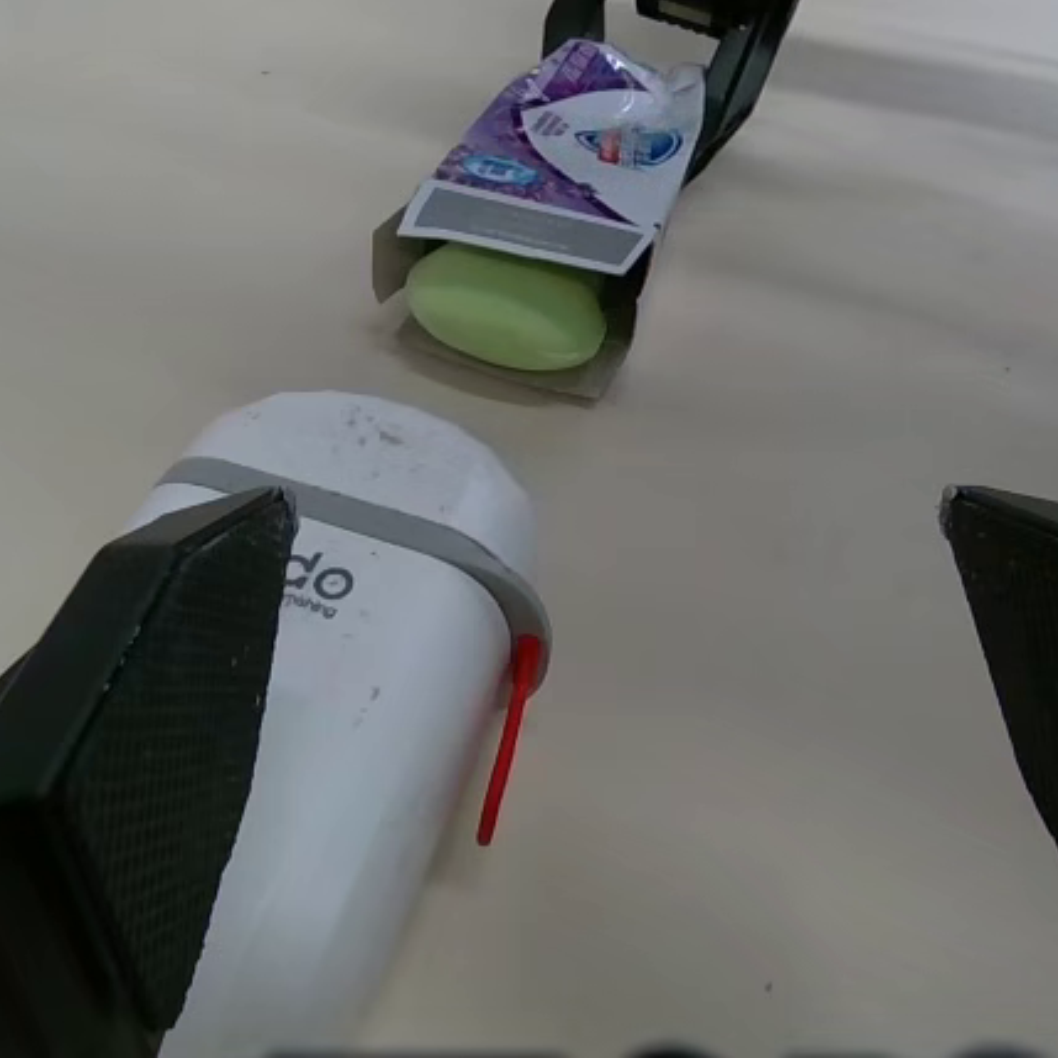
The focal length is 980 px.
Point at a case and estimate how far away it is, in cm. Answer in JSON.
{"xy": [329, 664], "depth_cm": 13.4}
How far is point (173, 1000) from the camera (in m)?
0.071
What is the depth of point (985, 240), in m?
0.331
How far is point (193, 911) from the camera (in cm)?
7.5
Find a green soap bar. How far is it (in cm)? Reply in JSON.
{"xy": [509, 314], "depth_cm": 24.5}
